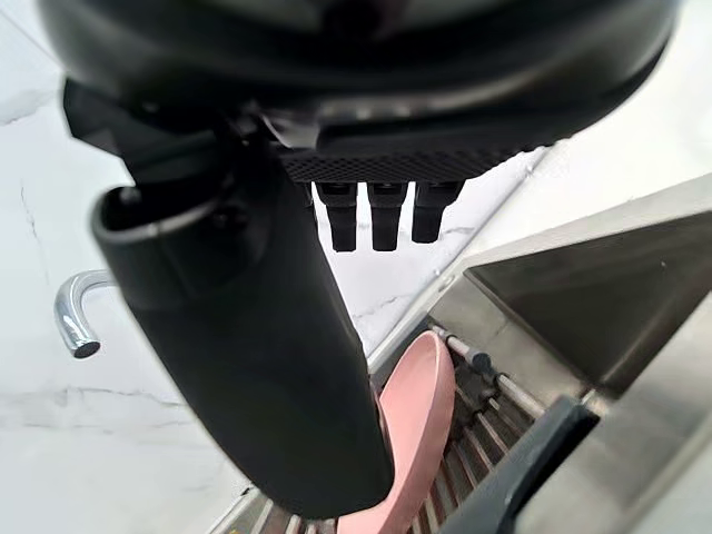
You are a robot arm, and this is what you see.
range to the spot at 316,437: 6.8 centimetres.
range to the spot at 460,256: 53.3 centimetres.
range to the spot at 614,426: 6.5 centimetres.
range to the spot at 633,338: 20.4 centimetres.
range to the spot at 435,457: 20.5 centimetres.
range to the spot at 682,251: 12.6 centimetres.
